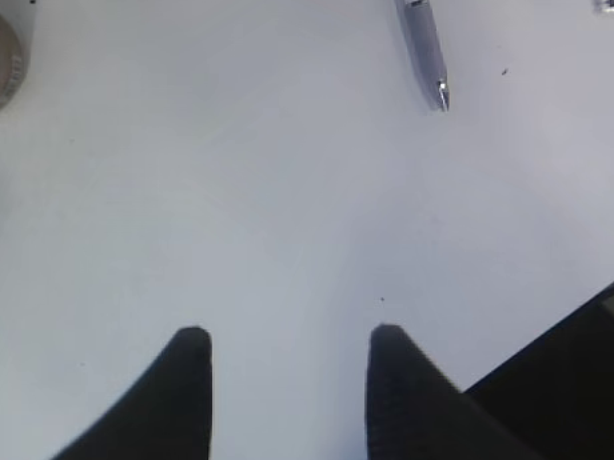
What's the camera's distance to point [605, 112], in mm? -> 354
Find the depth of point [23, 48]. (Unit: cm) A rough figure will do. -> 30
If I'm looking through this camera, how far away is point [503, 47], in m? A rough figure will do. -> 0.34
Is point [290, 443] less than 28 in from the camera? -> Yes.
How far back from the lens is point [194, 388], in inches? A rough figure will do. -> 4
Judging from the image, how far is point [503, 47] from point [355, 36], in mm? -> 78
